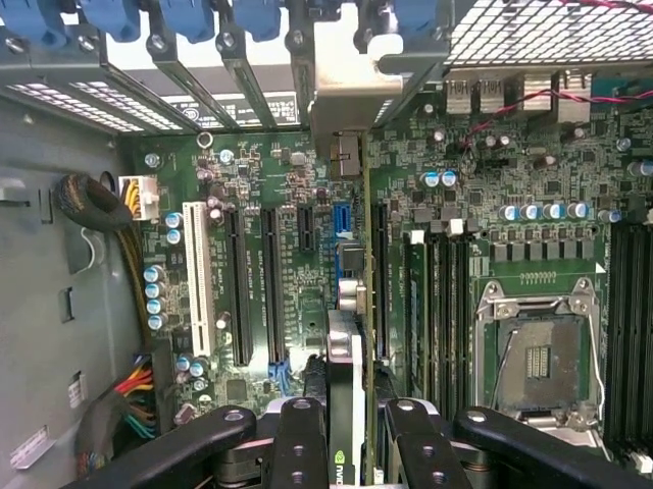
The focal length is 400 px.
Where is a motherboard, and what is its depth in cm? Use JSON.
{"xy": [495, 226], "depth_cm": 23.4}
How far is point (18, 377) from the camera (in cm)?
14.4
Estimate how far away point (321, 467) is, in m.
0.08
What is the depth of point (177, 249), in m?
0.23
